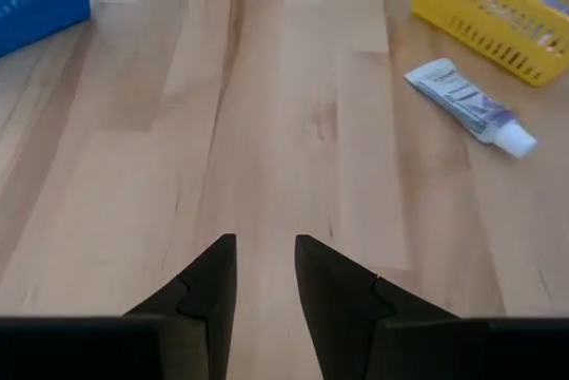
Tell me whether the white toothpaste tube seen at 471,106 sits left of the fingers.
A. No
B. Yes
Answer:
A.
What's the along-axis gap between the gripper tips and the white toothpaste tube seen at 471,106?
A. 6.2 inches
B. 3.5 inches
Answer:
A.
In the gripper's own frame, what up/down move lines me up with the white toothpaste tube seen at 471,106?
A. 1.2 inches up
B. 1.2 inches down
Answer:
A.
